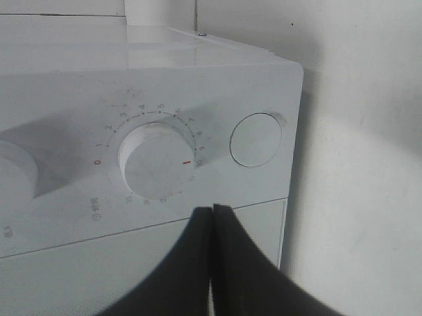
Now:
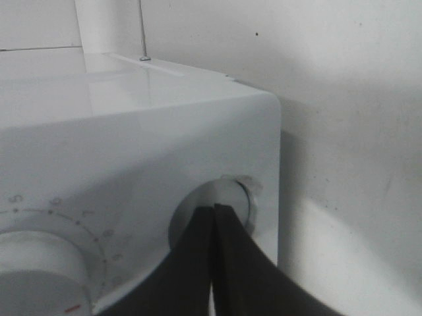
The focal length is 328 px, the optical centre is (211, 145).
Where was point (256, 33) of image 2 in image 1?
[292, 24]
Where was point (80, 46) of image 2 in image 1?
[124, 16]
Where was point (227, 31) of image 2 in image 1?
[270, 20]
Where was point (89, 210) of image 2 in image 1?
[192, 118]
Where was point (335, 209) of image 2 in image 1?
[330, 139]
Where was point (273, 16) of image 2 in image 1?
[305, 13]
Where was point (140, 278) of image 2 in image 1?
[211, 163]
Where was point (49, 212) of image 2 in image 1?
[174, 116]
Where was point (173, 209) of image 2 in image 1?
[234, 126]
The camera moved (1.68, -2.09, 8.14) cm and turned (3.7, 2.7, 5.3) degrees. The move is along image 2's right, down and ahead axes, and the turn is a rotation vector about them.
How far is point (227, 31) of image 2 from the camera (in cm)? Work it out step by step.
Same point in image 1: (270, 20)
Lens distortion: small
With the camera's turn undone = (270, 20) rotated by (-3.7, -2.7, -5.3) degrees = (243, 40)
Shift in x = 243 - 227 = 16 px
Pixels from centre = 243 - 211 = 32 px
Depth = (focal length * move right - pixels from centre * move ahead) / shift = (328 * 1.68 - 32 * 8.14) / 16 = (551.04 - 260.48) / 16 = 290.56 / 16 = 18.2 cm
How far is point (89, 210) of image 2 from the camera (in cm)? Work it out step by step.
Same point in image 1: (192, 118)
Lens distortion: small
With the camera's turn undone = (192, 118) rotated by (-3.7, -2.7, -5.3) degrees = (175, 142)
Shift in x = 175 - 89 = 86 px
Pixels from centre = 175 - 211 = -36 px
Depth = (focal length * move right - pixels from centre * move ahead) / shift = (328 * 1.68 - (-36) * 8.14) / 86 = (551.04 - (-293.04)) / 86 = 844.08 / 86 = 9.8 cm
